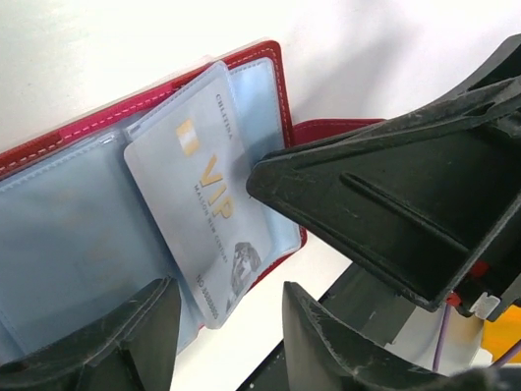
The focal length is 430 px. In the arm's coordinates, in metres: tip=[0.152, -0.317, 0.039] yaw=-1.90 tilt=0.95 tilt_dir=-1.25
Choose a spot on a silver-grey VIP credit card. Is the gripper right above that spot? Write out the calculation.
Silver-grey VIP credit card: pixel (207, 206)
Where the gripper would land: (186, 268)
Error right in the image ≈ 0.012 m
Error up in the image ≈ 0.022 m
Image right, in the arm's axes = (cos(yaw), sin(yaw)) = (cos(-1.90), sin(-1.90)) = (-0.323, -0.946)
Image up, in the arm's axes = (-sin(yaw), cos(yaw)) = (0.946, -0.323)
Move = error right * image right + error up * image up = 0.012 * (-0.323, -0.946) + 0.022 * (0.946, -0.323) = (0.017, -0.018) m
New position = tip + move = (0.152, -0.317) + (0.017, -0.018) = (0.169, -0.335) m
Length of the move = sqrt(0.017^2 + (-0.018)^2) = 0.025 m
Lined up (within 0.02 m)? 0.025 >= 0.02, so no
